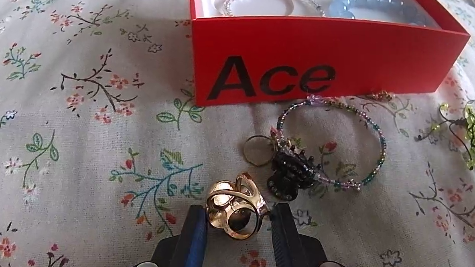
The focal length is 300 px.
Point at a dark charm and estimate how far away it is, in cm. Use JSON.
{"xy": [293, 173], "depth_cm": 13.9}
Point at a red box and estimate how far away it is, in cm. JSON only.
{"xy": [260, 59], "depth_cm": 14.3}
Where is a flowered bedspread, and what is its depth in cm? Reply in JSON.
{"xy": [68, 146], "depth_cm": 13.7}
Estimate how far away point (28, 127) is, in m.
0.136
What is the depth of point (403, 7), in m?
0.182
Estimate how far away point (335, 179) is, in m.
0.144
